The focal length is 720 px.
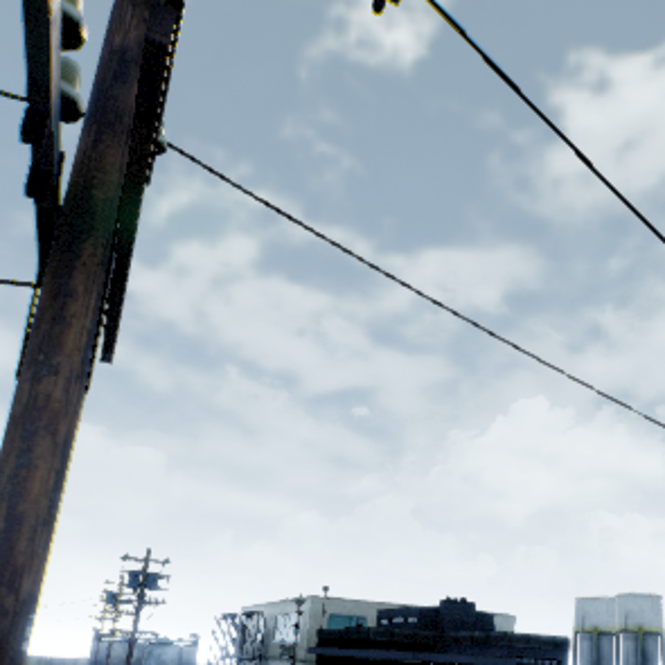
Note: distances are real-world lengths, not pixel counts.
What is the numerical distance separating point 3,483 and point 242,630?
226ft

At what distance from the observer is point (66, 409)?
2556 mm

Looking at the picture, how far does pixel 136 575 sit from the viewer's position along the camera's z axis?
111 ft

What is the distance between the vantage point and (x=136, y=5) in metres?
3.24

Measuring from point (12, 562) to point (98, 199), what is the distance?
51.9 inches

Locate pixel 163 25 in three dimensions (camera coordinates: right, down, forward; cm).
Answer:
(-39, -73, 194)

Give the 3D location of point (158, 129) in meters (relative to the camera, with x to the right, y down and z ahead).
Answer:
(-0.83, -0.98, 3.97)

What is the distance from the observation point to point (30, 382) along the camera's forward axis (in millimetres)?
2555

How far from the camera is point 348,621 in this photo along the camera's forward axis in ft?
188

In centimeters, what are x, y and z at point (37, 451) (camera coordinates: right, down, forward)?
(-94, 41, 246)

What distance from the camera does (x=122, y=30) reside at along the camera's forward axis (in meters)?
3.18

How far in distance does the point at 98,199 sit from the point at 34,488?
3.54 ft

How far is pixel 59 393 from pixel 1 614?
2.37 feet

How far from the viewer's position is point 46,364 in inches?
101

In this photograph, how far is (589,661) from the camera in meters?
63.5

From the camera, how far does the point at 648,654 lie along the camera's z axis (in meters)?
57.9
